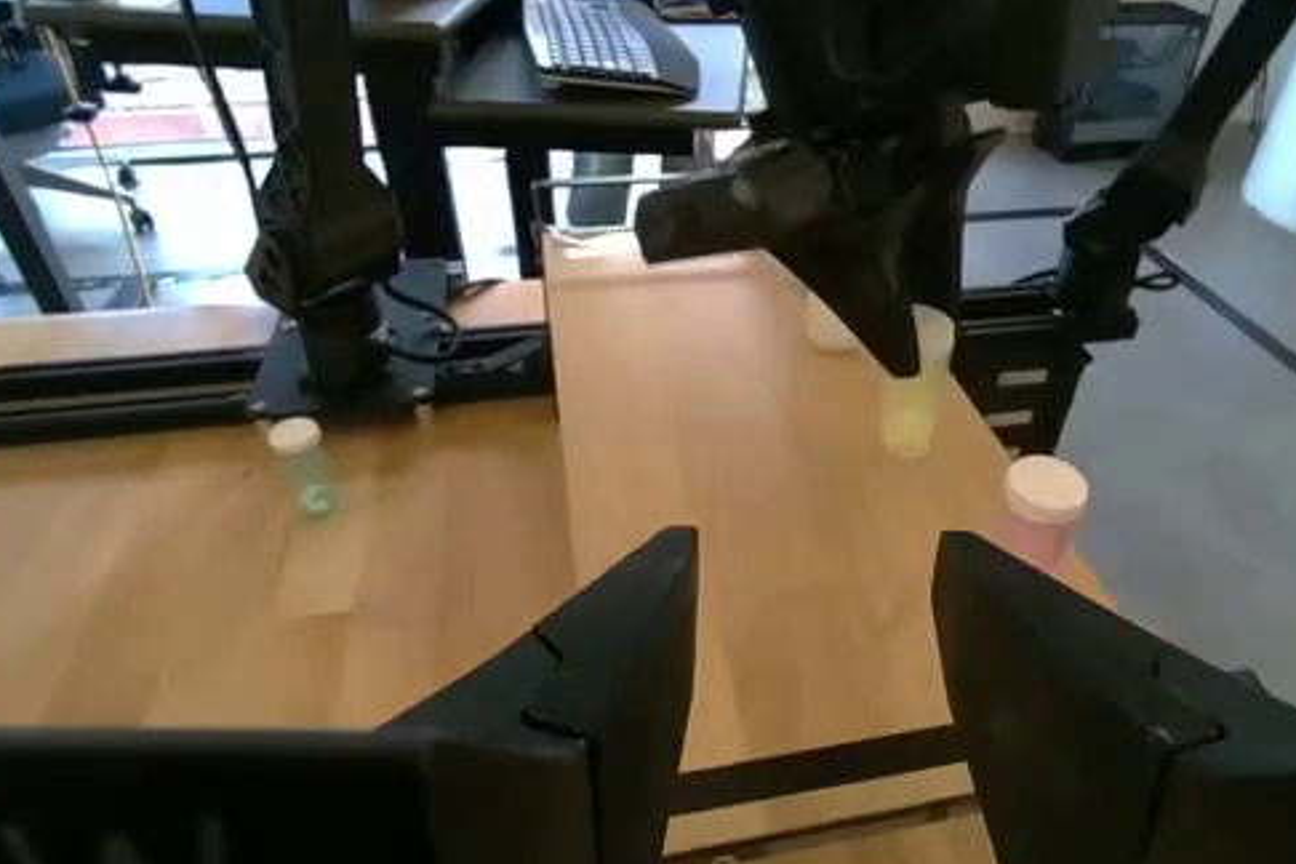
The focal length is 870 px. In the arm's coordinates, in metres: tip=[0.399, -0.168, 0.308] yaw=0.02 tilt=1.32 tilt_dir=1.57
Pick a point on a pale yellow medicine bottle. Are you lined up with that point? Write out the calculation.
Pale yellow medicine bottle: at (916, 393)
Where the gripper would land, going straight down: below the image
Gap right in the image ≈ 0.068 m
Gap up in the image ≈ 0.221 m
Image right, in the arm's axes = (cos(yaw), sin(yaw)) = (cos(0.02), sin(0.02)) = (1.000, 0.020)
Image up, in the arm's axes = (-sin(yaw), cos(yaw)) = (-0.020, 1.000)
Move = gap right × image right + gap up × image up = 0.068 × (1.000, 0.020) + 0.221 × (-0.020, 1.000) = (0.064, 0.222) m
Target = tip + move = (0.399, -0.168) + (0.064, 0.222) = (0.463, 0.054) m
Distance to move = √(0.064² + 0.222²) = 0.231 m
Lined up (within 0.02 m)? 0.231 ≥ 0.02, so no
